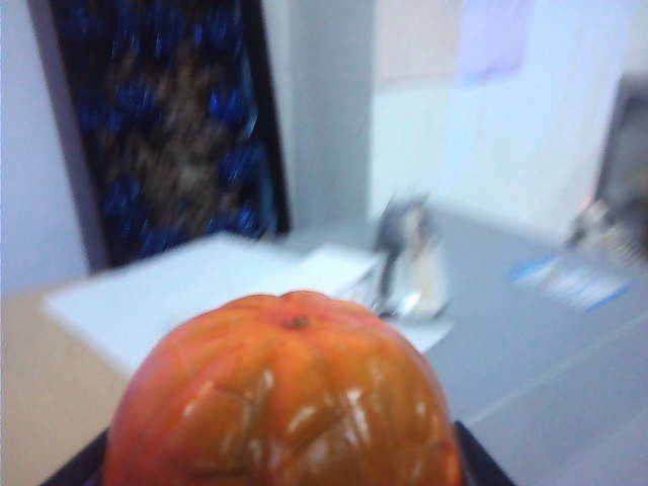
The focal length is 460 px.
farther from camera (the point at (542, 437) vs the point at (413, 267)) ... the point at (413, 267)
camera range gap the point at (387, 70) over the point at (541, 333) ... 28.4cm
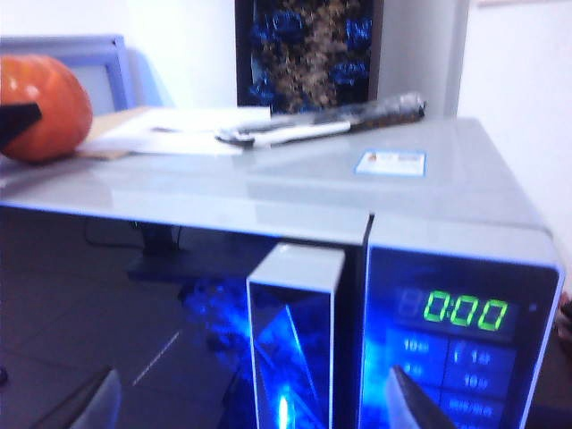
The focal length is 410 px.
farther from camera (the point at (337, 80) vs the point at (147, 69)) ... the point at (147, 69)
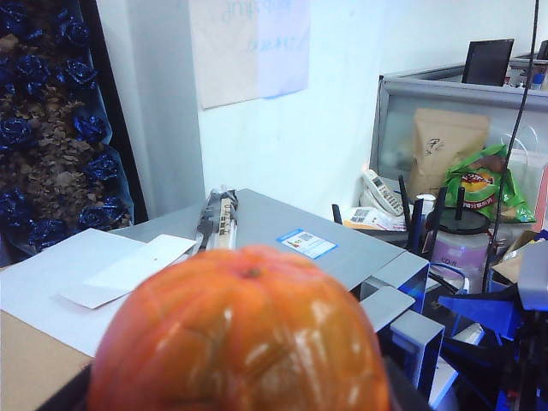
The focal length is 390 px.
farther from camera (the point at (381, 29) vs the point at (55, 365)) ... the point at (381, 29)
